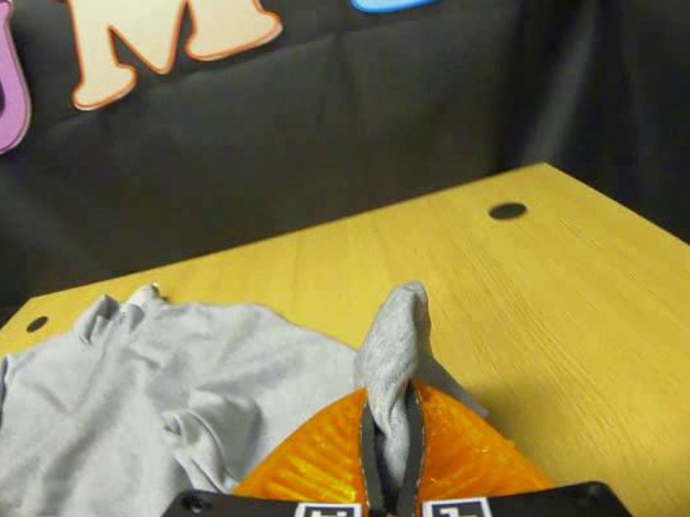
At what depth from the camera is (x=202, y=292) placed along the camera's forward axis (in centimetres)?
60.3

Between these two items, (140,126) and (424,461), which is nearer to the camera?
(424,461)

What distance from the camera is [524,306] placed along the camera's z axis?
1.263 feet

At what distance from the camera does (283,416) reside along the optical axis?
1.094 feet

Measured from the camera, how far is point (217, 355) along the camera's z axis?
43.5 cm

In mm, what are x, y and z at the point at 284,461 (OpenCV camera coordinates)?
(-17, 60, 94)

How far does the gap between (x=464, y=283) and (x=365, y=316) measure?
0.391 feet

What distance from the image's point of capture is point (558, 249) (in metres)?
0.451

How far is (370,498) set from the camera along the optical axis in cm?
7.8

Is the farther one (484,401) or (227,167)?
(227,167)

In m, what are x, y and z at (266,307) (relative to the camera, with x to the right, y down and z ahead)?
(-0.099, 0.071, 0.512)

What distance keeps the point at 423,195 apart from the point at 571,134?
309 mm

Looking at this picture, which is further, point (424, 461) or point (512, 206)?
point (512, 206)

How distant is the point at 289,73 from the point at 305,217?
27.1 centimetres

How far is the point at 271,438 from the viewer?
12.18 inches

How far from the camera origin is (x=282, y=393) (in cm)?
36.3

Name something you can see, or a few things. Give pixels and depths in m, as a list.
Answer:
- table (623,314): 0.323 m

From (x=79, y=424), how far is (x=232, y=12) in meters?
0.660
